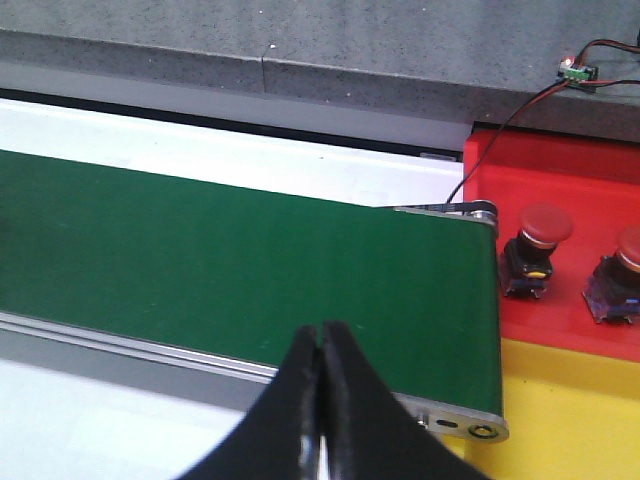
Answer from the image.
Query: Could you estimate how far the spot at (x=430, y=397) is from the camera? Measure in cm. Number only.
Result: 27.8
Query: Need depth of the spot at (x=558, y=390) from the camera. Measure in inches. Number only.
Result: 13.8
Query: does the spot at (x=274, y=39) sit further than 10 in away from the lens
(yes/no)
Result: yes
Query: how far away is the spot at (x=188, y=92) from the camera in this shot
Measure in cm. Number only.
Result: 55.5
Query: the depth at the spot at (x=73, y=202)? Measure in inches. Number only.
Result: 15.3
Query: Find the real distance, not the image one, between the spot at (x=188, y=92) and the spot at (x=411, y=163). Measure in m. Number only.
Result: 0.261
